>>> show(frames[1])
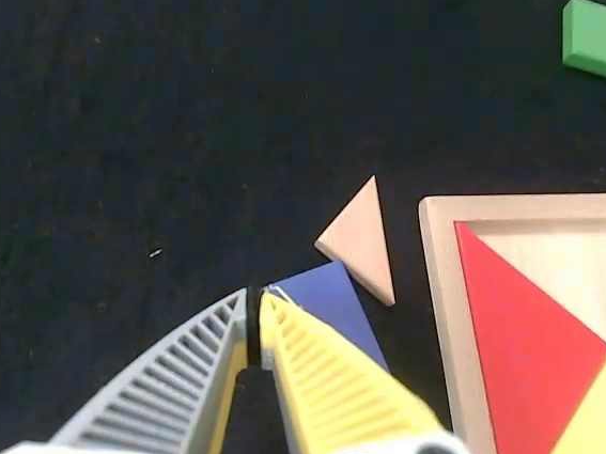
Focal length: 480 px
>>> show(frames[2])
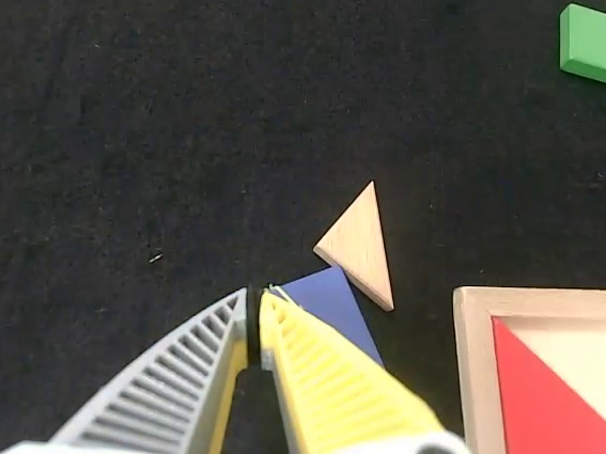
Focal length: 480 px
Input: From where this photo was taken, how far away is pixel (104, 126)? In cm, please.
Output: The camera sees pixel (104, 126) at a depth of 18.3 cm.
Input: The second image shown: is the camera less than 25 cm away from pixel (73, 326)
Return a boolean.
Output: true
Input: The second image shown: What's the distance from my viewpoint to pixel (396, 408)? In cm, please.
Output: Measured from the camera, pixel (396, 408) is 8.7 cm away.
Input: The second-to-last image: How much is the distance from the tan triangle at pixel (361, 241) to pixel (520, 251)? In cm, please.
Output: Between the tan triangle at pixel (361, 241) and pixel (520, 251), the distance is 6.4 cm.
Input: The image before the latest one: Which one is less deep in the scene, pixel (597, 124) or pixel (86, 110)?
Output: Comparing pixel (597, 124) with pixel (86, 110), the nearer to the camera is pixel (86, 110).
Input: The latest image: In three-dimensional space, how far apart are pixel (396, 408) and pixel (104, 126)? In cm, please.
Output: Pixel (396, 408) and pixel (104, 126) sit about 15.0 cm from each other.
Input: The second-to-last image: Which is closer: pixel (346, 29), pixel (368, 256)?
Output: Of pixel (368, 256) and pixel (346, 29), the one nearer the lens is pixel (368, 256).
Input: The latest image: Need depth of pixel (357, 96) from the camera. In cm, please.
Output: The z-distance from the camera to pixel (357, 96) is 20.7 cm.
